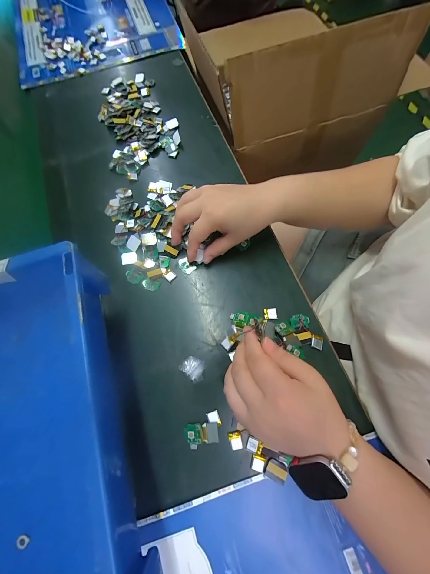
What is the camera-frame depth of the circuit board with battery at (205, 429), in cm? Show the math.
Edge pixels: (185, 437), (221, 424)
Real size parallel to the image plane ~ 4.4 cm
Size in the image = sqrt((221 - 185)**2 + (437 - 424)**2) = 38 px
Focal length ~ 230 px
Depth = focal length * real size / size in the image = 230 * 4.4 / 38 = 26.6 cm
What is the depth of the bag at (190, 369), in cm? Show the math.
Edge pixels: (182, 361), (202, 380)
Real size parallel to the image plane ~ 3.4 cm
Size in the image = sqrt((202 - 182)**2 + (380 - 361)**2) = 28 px
Depth = focal length * real size / size in the image = 230 * 3.4 / 28 = 27.9 cm
